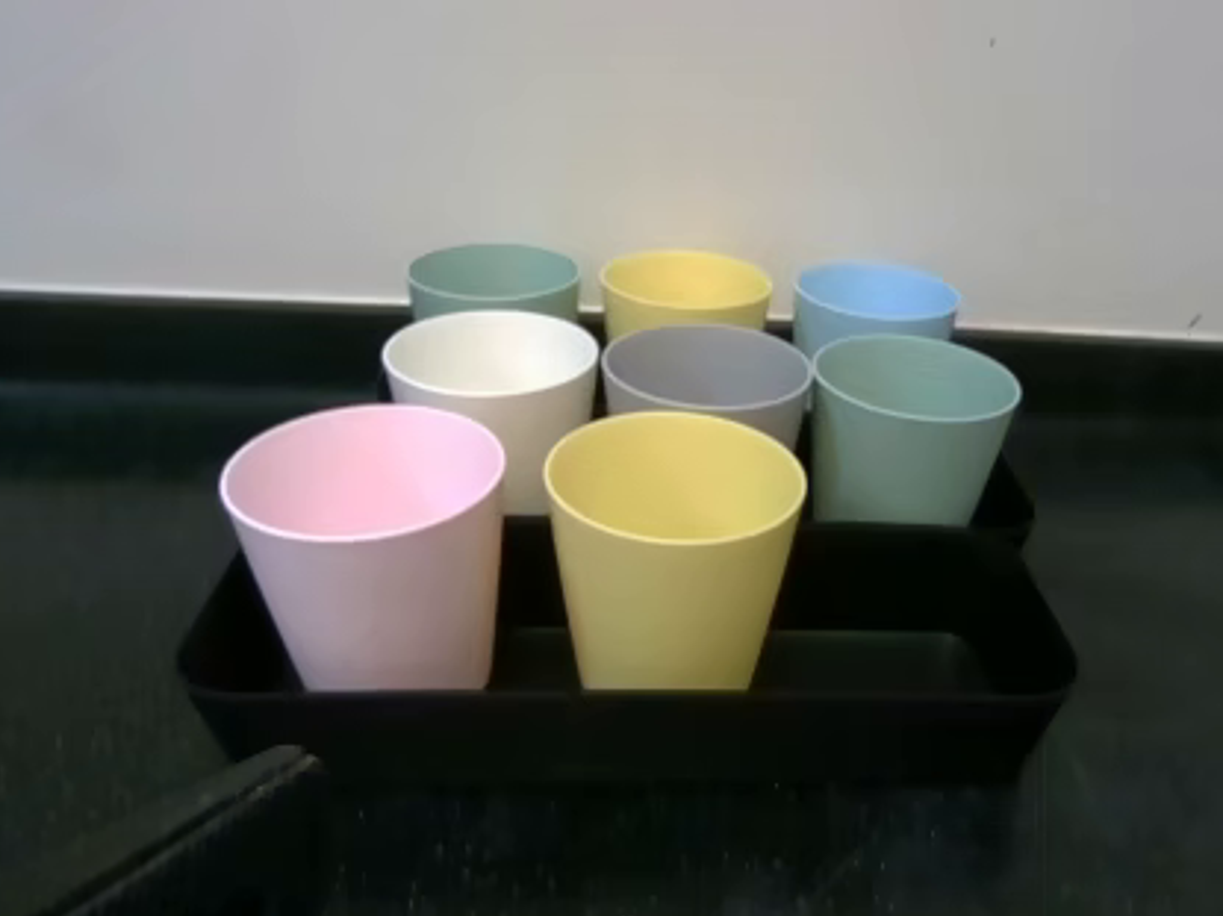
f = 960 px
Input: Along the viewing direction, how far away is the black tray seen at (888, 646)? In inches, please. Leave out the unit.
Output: 13.9
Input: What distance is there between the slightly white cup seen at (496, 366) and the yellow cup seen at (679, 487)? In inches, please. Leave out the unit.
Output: 4.2
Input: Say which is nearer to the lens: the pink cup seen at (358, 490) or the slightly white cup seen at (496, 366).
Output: pink cup
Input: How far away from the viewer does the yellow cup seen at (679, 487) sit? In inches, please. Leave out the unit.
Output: 12.1
